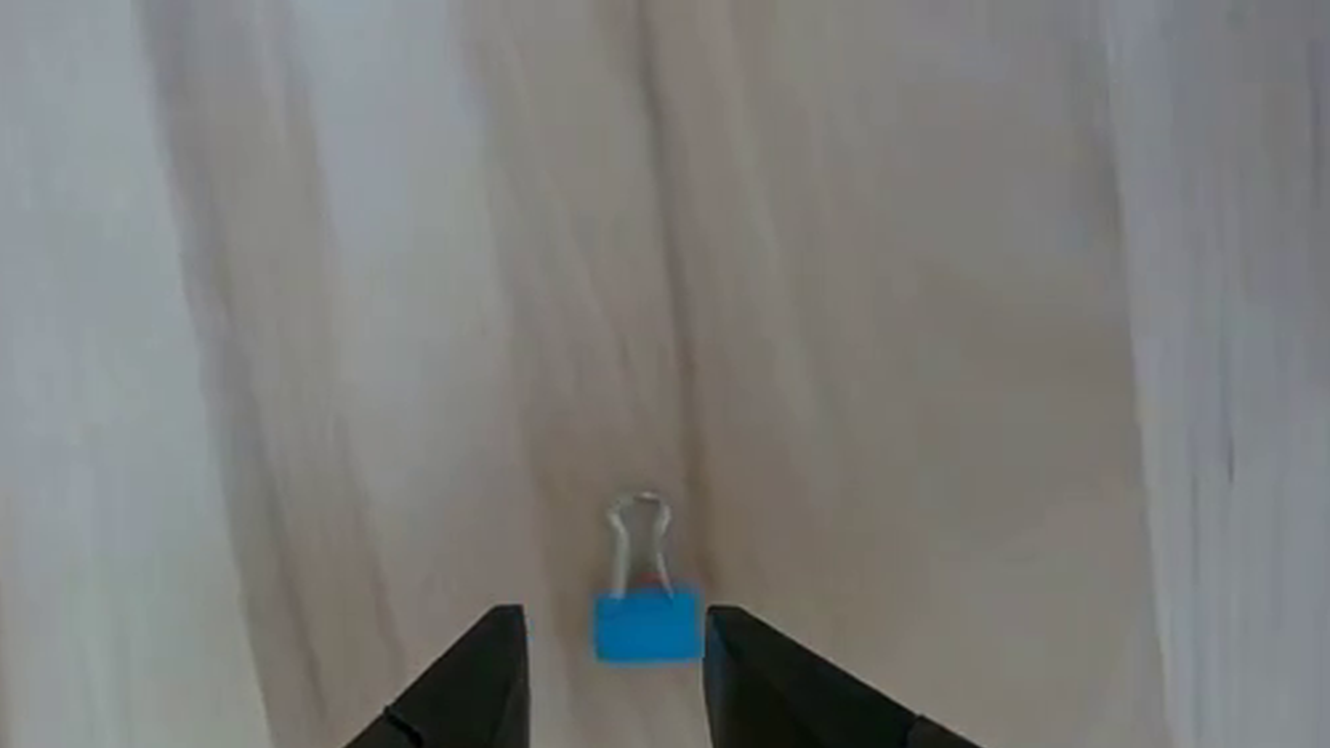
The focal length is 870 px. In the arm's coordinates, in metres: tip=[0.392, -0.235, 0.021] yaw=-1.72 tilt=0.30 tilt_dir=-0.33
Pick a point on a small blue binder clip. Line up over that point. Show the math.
Small blue binder clip: pixel (647, 629)
Spot straight below the gripper: (604, 609)
Offset right in the image ≈ 0.007 m
Offset up in the image ≈ -0.003 m
Image right, in the arm's axes = (cos(yaw), sin(yaw)) = (cos(-1.72), sin(-1.72)) = (-0.149, -0.989)
Image up, in the arm's axes = (-sin(yaw), cos(yaw)) = (0.989, -0.149)
Move = offset right · image right + offset up · image up = 0.007 · (-0.149, -0.989) + (-0.003) · (0.989, -0.149) = (-0.004, -0.006) m
Goal = tip + move = (0.392, -0.235) + (-0.004, -0.006) = (0.388, -0.241) m
Length of the move = √((-0.004)² + (-0.006)²) = 0.007 m
Lined up before the move (within 0.02 m)? 0.007 < 0.02, so yes
